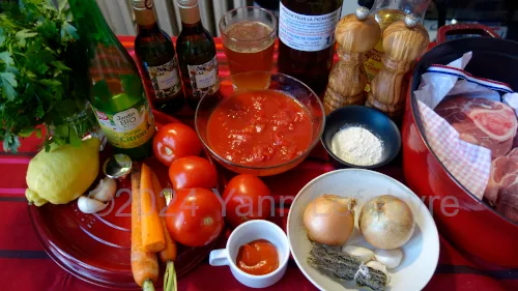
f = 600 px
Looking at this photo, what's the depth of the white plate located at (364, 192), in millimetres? The camera is 809 millimetres from the white plate located at (364, 192).
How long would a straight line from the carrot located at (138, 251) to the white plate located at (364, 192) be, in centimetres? Close to 31 centimetres.
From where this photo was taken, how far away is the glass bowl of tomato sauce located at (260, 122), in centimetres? About 88 centimetres from the camera.
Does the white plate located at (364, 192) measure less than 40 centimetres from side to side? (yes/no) Yes.
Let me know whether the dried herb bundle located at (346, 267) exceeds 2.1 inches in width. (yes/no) No.
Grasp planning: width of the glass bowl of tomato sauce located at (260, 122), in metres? Somewhere near 0.19 metres.
